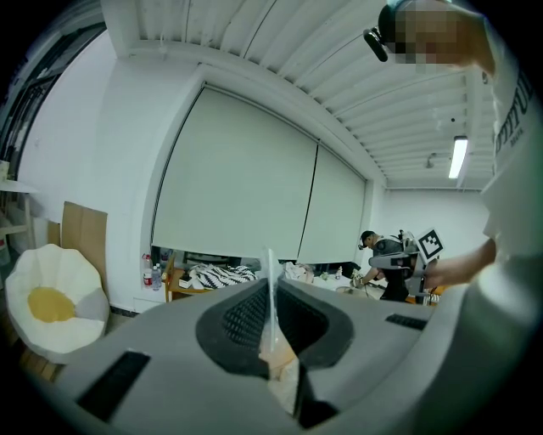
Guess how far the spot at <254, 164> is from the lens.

1.374 metres

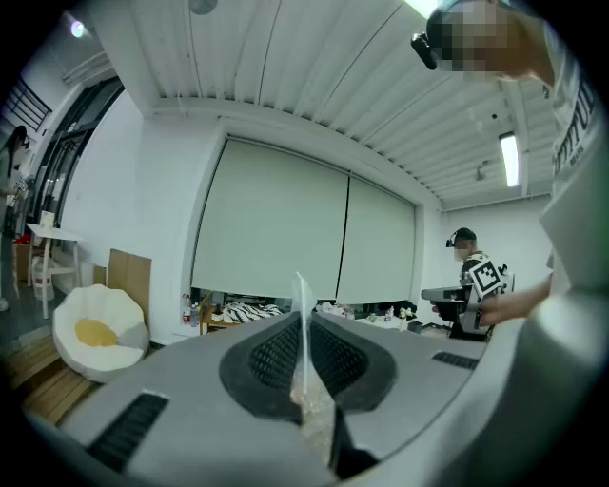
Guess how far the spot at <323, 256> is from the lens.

1.803 metres

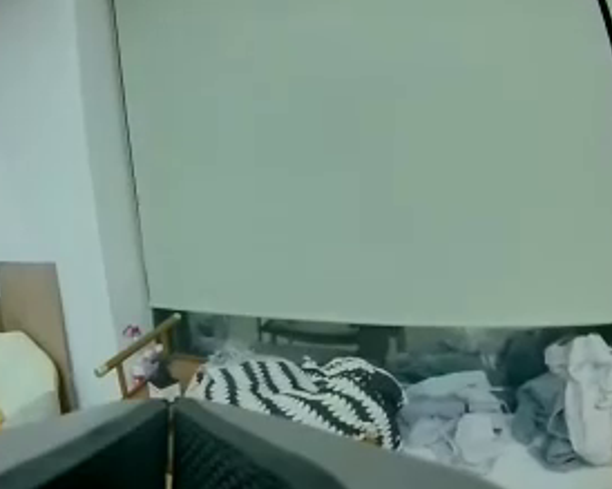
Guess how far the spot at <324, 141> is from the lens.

1.090 metres

